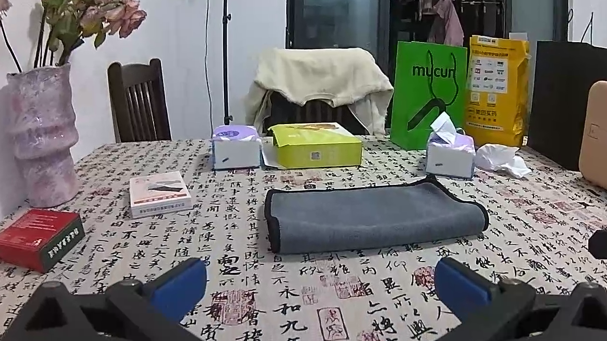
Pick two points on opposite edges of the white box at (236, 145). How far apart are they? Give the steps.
Actual span ≈ 9.7 cm
Edge pixels: (212, 148), (260, 144)
Span in the image = √((260 − 212)² + (148 − 144)²) = 48 px
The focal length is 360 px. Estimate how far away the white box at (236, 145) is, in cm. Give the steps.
Distance = focal length × actual span / span in the image = 360 × 9.7 / 48 = 72.7 cm
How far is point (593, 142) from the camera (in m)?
0.625
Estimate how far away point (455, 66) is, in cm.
83.9
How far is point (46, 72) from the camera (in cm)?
44.0
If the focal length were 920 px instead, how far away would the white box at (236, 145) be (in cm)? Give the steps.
Distance = focal length × actual span / span in the image = 920 × 9.7 / 48 = 185.9 cm
